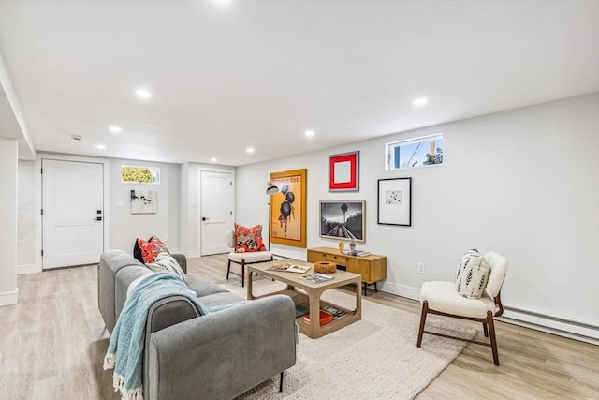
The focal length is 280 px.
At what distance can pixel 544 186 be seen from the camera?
9.02 ft

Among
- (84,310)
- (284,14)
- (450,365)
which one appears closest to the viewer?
(284,14)

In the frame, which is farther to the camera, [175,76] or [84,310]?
[84,310]

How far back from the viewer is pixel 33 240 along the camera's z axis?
5.08 metres

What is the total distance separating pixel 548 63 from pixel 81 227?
7194mm

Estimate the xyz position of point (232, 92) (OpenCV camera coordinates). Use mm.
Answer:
(-593, -955, 2508)

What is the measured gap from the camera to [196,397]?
4.59 feet

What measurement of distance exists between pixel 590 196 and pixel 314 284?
2.60 metres

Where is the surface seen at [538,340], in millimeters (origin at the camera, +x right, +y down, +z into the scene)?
(2184, 1282, 2582)

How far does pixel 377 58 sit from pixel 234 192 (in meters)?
5.80

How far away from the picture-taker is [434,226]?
3518mm

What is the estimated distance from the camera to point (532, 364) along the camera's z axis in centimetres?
220

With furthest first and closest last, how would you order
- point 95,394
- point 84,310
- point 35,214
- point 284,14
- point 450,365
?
point 35,214 > point 84,310 > point 450,365 > point 95,394 > point 284,14

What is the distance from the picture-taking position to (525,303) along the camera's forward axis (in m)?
2.85

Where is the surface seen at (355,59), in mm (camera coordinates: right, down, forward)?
(381, -961, 1937)

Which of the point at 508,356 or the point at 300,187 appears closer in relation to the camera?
the point at 508,356

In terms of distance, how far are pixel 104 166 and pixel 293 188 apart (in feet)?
12.9

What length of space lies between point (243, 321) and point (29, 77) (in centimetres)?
247

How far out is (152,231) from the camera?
6402mm

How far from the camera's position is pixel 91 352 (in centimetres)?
237

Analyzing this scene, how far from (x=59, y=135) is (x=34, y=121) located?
72cm

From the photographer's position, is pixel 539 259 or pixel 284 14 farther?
pixel 539 259

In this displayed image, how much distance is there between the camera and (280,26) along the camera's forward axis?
62.4 inches
